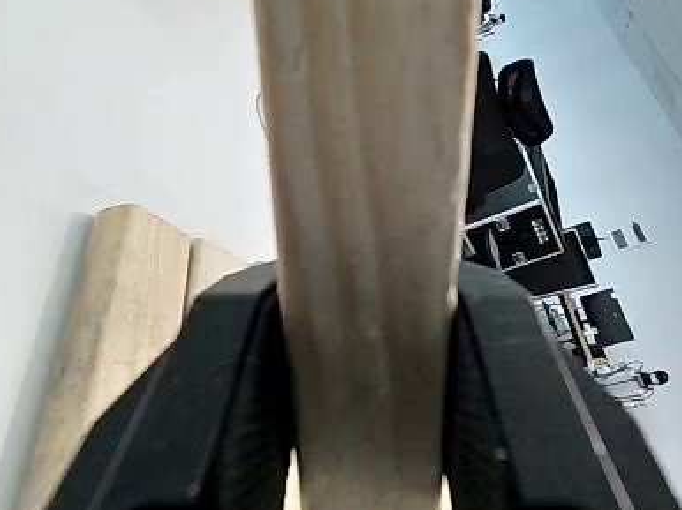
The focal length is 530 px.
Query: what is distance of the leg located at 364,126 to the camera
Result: 2.5 in
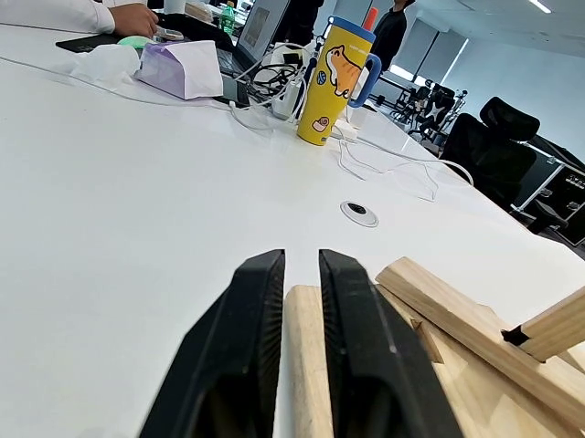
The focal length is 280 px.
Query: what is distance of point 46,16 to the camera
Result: 19.9 in
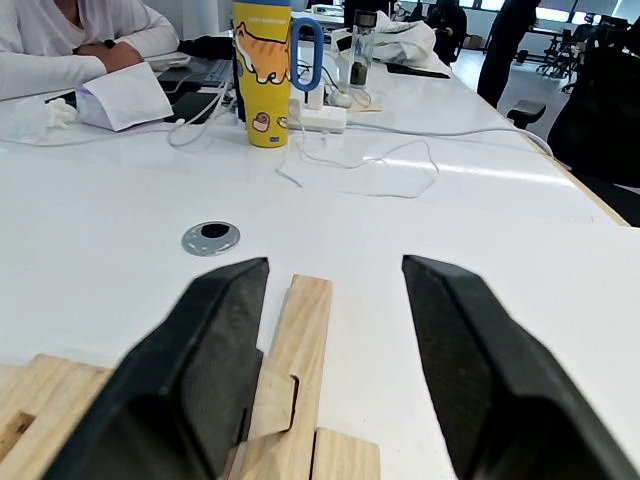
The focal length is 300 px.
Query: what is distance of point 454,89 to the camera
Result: 39.9 in
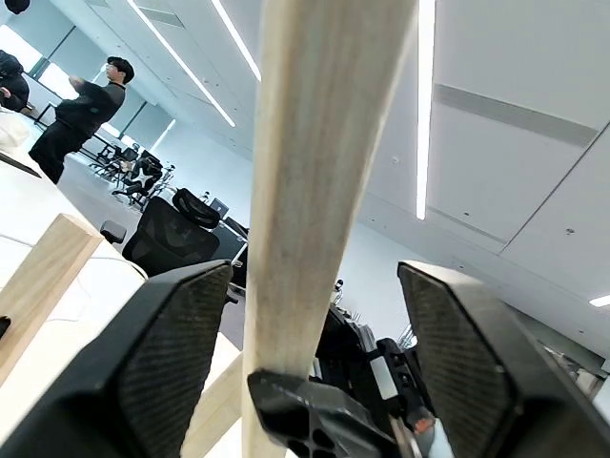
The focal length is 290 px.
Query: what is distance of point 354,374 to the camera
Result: 6.8 in
